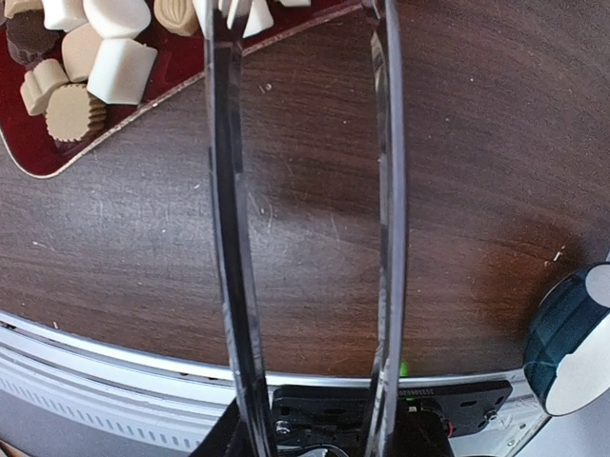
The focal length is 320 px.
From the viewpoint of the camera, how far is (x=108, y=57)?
0.100 metres

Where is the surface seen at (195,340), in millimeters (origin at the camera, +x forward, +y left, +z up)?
(186, 71, -72)

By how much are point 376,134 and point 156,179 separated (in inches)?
4.26

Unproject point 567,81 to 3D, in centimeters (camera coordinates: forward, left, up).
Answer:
(13.3, -15.0, 8.4)

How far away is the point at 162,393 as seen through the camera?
0.672ft

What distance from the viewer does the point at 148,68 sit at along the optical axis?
0.120m

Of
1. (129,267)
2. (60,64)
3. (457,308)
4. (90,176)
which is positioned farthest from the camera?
(457,308)

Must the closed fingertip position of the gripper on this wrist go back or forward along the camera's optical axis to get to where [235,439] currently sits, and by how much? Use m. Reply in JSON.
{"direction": "back", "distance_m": 0.030}

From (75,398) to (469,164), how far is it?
352 millimetres

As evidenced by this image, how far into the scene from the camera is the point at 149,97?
5.02 inches

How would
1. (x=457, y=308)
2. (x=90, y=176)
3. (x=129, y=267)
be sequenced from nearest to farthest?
(x=90, y=176) → (x=129, y=267) → (x=457, y=308)

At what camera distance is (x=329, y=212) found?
0.158 m

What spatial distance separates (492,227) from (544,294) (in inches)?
3.36

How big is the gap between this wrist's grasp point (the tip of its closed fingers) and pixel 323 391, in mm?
129

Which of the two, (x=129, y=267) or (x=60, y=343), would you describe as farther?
(x=60, y=343)

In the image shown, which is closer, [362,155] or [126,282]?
[362,155]

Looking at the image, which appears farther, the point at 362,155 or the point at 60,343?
the point at 60,343

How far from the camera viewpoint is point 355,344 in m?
0.191

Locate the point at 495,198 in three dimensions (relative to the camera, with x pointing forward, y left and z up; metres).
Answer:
(0.159, -0.102, 0.015)

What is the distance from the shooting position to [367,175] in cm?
15.2

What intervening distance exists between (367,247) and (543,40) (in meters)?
0.156

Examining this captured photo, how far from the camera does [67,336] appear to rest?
0.185m

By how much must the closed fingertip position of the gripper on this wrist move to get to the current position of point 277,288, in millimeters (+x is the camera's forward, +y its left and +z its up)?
(81, 19, 21)

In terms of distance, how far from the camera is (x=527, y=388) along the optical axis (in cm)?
23.1

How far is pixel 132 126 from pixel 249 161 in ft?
0.202

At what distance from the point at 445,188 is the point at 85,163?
19.0 centimetres

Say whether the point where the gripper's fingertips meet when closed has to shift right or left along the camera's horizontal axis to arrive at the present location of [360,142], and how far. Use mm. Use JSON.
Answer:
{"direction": "right", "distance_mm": 22}
